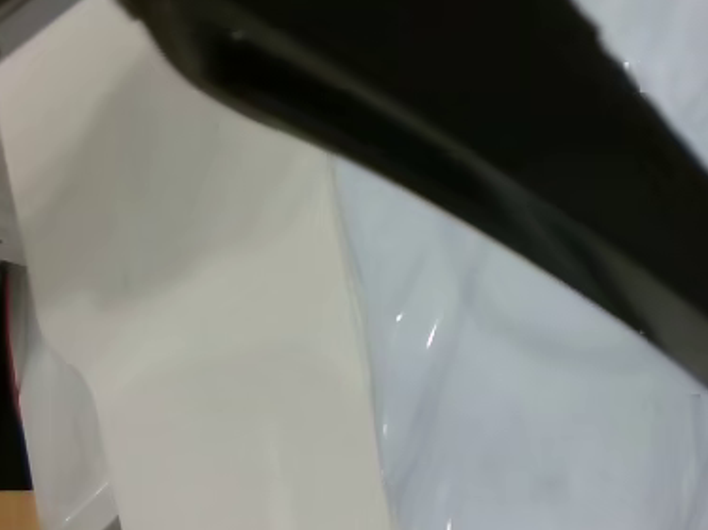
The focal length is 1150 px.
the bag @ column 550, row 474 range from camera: 254 millimeters
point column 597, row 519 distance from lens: 242 millimeters
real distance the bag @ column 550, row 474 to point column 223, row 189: 219 millimeters
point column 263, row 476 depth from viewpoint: 379 millimeters
